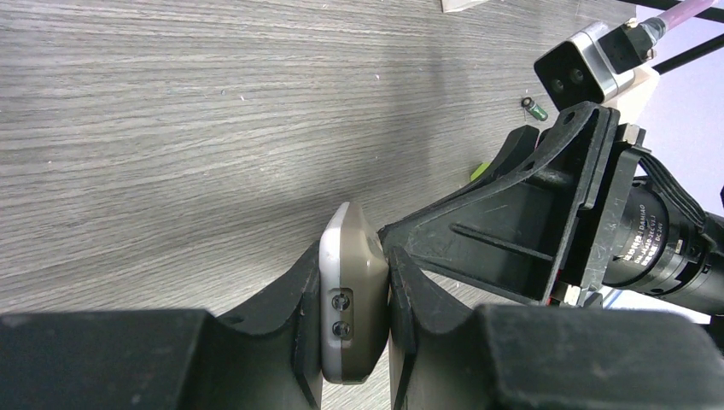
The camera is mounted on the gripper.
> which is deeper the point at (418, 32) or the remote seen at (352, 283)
point at (418, 32)
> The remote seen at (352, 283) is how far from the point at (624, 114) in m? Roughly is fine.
0.20
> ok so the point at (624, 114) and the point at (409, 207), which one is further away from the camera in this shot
point at (409, 207)
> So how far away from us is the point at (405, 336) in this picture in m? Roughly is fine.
0.08
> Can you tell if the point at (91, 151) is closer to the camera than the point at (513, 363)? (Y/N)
N
